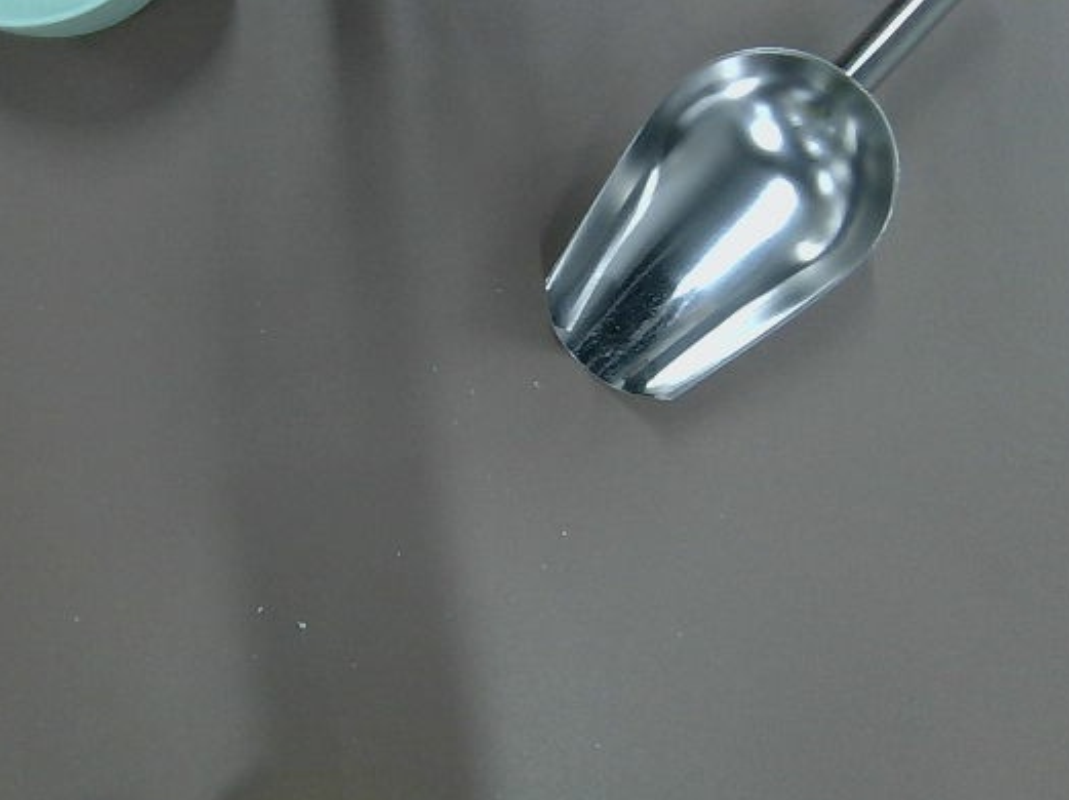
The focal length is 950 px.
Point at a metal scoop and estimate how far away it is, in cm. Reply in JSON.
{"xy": [743, 202], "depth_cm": 37.2}
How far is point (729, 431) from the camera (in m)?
0.390
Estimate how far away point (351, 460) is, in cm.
40.4
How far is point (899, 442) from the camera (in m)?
0.383
